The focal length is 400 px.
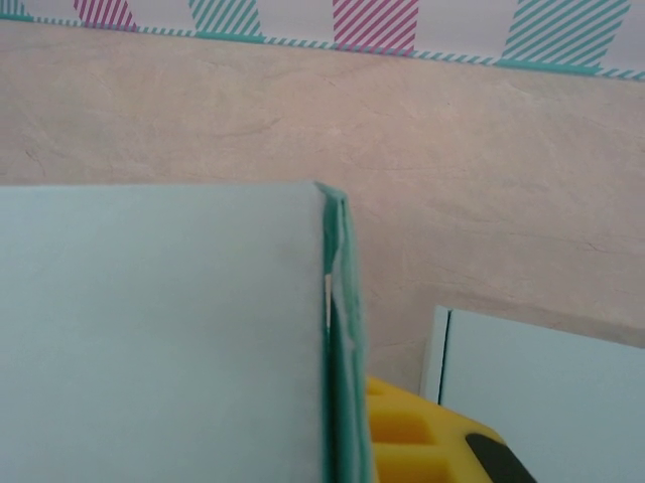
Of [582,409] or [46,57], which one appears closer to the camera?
[582,409]

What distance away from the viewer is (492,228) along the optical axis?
26.6 centimetres

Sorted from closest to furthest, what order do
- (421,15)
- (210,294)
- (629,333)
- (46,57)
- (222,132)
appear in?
1. (210,294)
2. (629,333)
3. (222,132)
4. (421,15)
5. (46,57)

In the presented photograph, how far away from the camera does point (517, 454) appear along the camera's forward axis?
0.153 metres

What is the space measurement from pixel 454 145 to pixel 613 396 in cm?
21.0

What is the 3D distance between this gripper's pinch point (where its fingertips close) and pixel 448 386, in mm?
99

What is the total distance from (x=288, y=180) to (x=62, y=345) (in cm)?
25.7

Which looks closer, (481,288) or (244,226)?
(244,226)

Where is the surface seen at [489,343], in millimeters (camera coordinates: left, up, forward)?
(-78, -46, 179)

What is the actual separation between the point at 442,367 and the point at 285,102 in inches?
11.00

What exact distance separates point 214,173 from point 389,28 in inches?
9.63

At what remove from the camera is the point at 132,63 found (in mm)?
428

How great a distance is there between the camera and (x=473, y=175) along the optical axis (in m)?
0.295

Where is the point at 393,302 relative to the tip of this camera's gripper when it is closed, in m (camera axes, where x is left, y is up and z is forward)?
(-0.044, -0.001, 0.148)

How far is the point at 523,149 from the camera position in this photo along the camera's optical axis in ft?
1.007

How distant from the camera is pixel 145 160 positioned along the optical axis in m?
0.334

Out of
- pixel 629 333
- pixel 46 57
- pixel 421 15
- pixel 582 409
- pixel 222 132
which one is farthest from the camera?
pixel 46 57

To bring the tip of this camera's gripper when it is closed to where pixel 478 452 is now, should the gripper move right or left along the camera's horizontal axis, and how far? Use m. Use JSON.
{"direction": "right", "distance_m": 0.022}

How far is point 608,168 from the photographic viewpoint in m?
0.288

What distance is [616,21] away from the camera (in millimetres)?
343

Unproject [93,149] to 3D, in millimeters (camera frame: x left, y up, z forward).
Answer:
(200, 83, 349)

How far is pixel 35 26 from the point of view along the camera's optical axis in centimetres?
50.0

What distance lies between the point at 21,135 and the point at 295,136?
0.862ft

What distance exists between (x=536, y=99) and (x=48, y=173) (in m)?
0.425

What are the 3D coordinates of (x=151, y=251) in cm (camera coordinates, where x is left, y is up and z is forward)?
(2.7, -0.1, 6.5)

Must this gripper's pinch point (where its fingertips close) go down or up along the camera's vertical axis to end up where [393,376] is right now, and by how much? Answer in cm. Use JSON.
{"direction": "down", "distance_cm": 3.8}

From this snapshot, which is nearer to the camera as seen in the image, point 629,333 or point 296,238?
point 296,238
